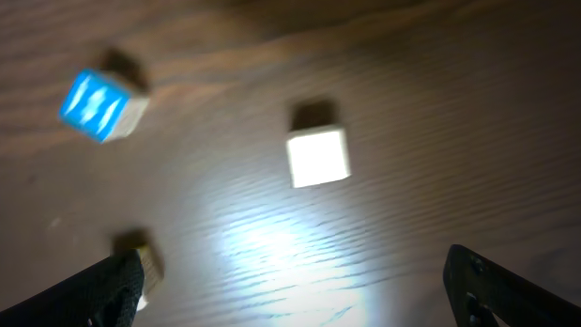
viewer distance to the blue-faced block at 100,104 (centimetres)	17.2
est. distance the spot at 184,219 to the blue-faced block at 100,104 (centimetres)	9.3
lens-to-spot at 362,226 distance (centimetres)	22.0
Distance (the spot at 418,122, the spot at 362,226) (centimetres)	8.2
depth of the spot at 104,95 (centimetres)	17.1
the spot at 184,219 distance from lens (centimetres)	21.8
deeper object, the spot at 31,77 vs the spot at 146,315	spot at 146,315
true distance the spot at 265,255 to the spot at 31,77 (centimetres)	19.8
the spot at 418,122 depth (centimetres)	20.5
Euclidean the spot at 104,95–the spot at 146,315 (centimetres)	16.8
